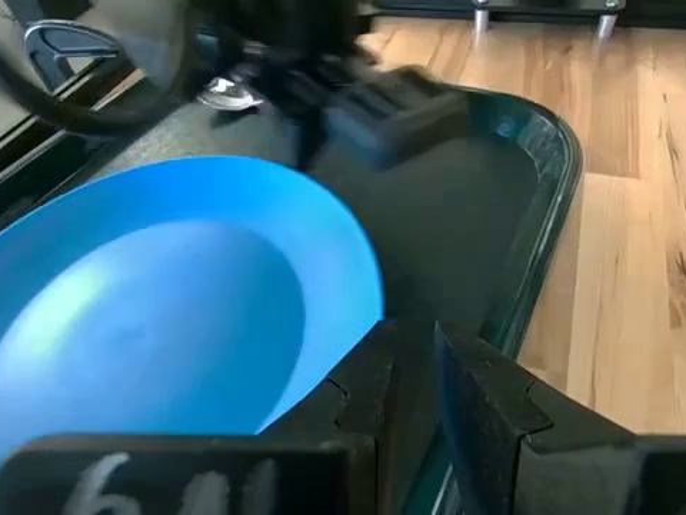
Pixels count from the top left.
Which has the lower depth value, the surface at (428, 434) or the surface at (345, 406)? Reply in plain English.
=> Weighing the surface at (428, 434) against the surface at (345, 406) for camera distance, the nearer is the surface at (345, 406).
How far back from the lens is the surface at (556, 298)? Reply in plain English.
=> In this image, the depth of the surface at (556, 298) is roughly 230 mm.
Q: distance between the surface at (428, 434) and the surface at (345, 406)? Reply in plain English.
=> The 3D distance between the surface at (428, 434) and the surface at (345, 406) comes to 147 mm.
The surface at (420, 328) is it farther from camera than the surface at (72, 279)?
=> No.
For the log: distance between the surface at (420, 328) and the surface at (556, 298)? Reply in plain English.
=> The vector from the surface at (420, 328) to the surface at (556, 298) has a length of 72 mm.
Is the surface at (496, 225) out past 600 mm from the camera?
=> No.
Estimate how far from the lens the surface at (92, 425) is. Reply in plain English.
=> The surface at (92, 425) is at a depth of 221 mm.
